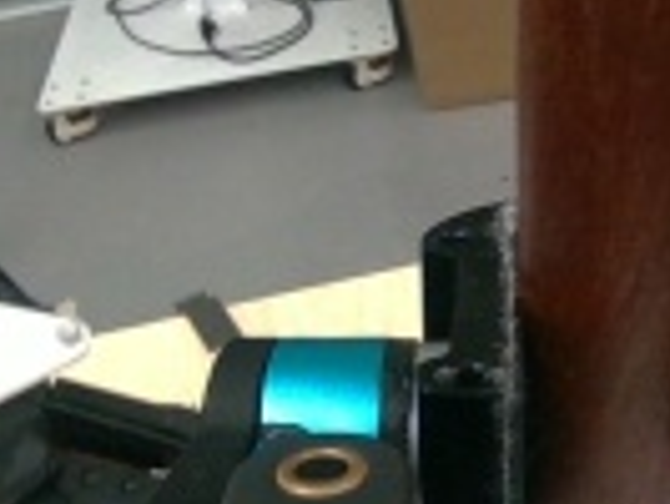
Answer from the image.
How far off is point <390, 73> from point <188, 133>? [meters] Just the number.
0.39
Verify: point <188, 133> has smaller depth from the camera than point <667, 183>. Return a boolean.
false
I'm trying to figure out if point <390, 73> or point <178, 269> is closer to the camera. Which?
point <178, 269>
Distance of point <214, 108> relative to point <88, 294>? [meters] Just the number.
0.53
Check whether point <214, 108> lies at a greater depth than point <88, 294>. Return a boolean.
true
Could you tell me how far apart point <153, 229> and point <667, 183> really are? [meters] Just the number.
1.80
